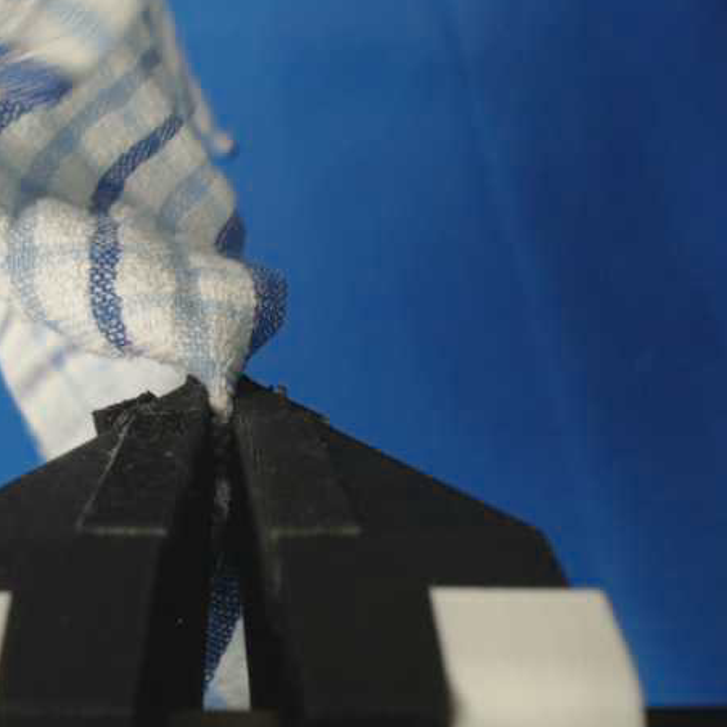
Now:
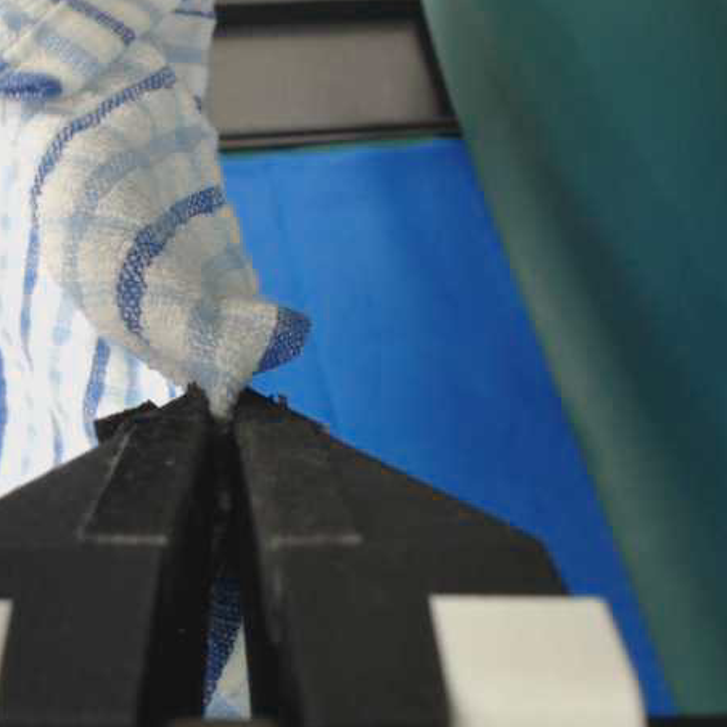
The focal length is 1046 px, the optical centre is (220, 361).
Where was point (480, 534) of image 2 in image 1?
on the gripper
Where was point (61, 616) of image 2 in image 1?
on the gripper
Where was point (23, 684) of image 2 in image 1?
on the gripper
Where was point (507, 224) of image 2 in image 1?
out of view
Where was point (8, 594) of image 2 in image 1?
on the gripper
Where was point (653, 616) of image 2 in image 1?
out of view
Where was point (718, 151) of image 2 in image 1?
out of view
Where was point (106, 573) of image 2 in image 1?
on the gripper
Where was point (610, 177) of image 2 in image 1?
out of view
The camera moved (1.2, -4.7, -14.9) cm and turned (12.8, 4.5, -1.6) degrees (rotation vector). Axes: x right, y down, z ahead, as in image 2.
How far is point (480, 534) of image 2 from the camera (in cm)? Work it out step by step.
In image 1: it moves with the camera, so can't triangulate
Depth ≈ 8.8 cm
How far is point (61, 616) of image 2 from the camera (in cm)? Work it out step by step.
In image 1: it moves with the camera, so can't triangulate
Depth ≈ 7.8 cm
